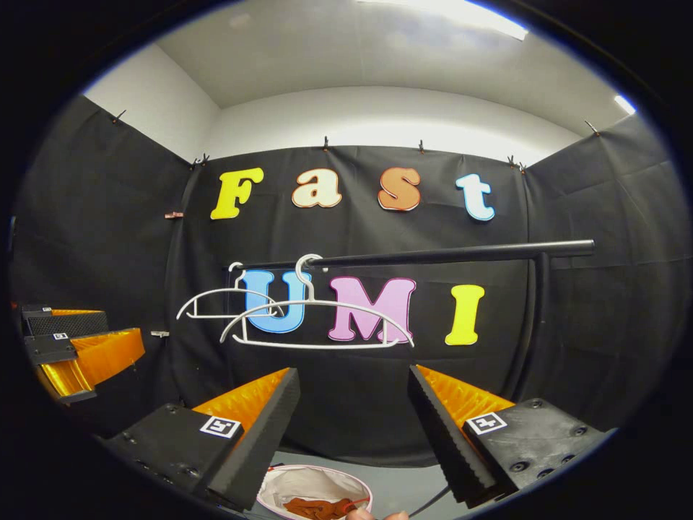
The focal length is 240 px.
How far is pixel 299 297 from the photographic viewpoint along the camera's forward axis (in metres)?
0.936

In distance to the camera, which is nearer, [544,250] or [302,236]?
[544,250]

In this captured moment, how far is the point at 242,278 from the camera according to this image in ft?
3.111

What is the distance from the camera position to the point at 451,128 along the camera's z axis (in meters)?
1.241

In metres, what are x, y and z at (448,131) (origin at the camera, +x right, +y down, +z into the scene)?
(0.688, -1.004, 1.233)

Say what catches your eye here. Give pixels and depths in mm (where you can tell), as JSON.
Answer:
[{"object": "black rail", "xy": [450, 253], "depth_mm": 230}, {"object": "white laundry hamper", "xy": [291, 482]}, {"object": "black upright post", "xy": [536, 318], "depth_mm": 162}, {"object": "rust-coloured garment", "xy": [320, 509]}]

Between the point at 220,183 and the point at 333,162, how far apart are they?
61.9cm

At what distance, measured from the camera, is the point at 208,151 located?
1.291m

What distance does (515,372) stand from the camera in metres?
0.760

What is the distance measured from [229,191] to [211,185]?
0.153m

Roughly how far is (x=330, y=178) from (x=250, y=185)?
0.409 metres

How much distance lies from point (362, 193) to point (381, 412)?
1158 millimetres

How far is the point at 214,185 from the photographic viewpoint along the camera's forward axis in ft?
3.455

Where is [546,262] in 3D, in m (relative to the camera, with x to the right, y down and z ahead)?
(0.190, 0.001, 0.159)

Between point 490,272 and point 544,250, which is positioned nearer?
point 544,250

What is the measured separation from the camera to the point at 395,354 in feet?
2.839

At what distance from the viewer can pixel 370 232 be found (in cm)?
100.2

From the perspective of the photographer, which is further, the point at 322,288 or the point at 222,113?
the point at 222,113
